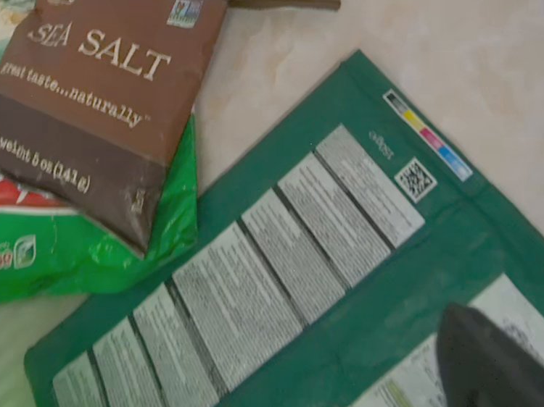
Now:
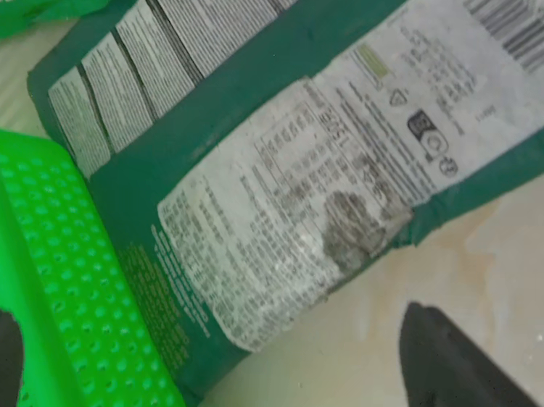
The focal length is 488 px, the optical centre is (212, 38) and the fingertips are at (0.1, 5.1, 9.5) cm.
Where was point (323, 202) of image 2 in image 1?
out of view
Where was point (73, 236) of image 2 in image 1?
out of view
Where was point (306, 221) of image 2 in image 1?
out of view
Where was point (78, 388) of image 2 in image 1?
out of view
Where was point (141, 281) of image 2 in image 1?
out of view
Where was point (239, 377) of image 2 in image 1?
out of view
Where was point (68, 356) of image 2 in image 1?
out of view
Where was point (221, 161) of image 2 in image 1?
out of view
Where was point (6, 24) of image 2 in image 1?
[10, 290]
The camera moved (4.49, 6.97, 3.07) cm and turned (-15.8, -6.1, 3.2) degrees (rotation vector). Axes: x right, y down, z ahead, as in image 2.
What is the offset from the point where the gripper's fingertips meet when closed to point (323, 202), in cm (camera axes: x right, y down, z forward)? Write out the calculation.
Match in image 1: out of view, so can't triangulate
Estimated depth ≈ 19.3 cm
Right of the camera ≈ 4.4 cm
Down from the camera ≈ 6.0 cm
From the fingertips = (right, down, depth) - fingertips = (4.4, 6.0, 19.3) - (0.1, 5.1, 9.5) = (4.3, 0.9, 9.8) cm
Between the fingers? no
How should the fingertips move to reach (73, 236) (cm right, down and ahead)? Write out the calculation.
Match in image 1: out of view, so can't triangulate
Estimated depth ≈ 20.8 cm
Right of the camera ≈ -5.9 cm
Down from the camera ≈ 7.8 cm
From the fingertips = (right, down, depth) - fingertips = (-5.9, 7.8, 20.8) - (0.1, 5.1, 9.5) = (-6.0, 2.7, 11.3) cm
Between the fingers? no
